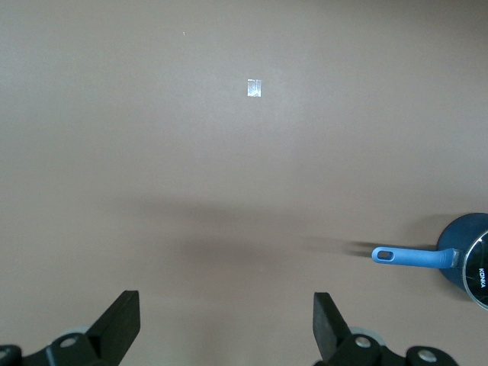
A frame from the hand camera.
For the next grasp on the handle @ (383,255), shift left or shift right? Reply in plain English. Right.
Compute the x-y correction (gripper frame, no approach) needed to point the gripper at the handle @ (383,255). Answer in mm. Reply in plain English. The gripper should go 247 millimetres right and 86 millimetres down.
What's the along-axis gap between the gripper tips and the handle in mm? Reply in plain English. About 338 millimetres, forward only.
